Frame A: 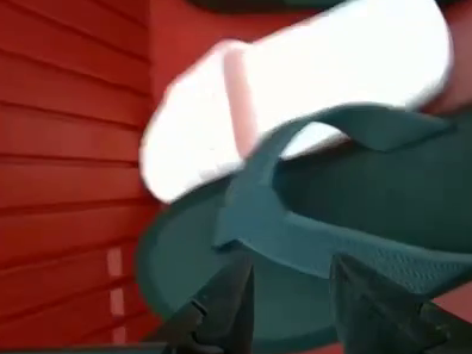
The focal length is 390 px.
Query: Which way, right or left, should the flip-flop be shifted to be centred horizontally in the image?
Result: Left
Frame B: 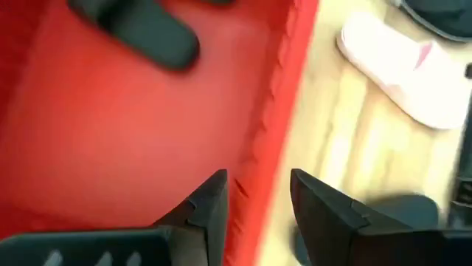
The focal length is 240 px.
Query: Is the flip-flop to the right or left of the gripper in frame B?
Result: Right
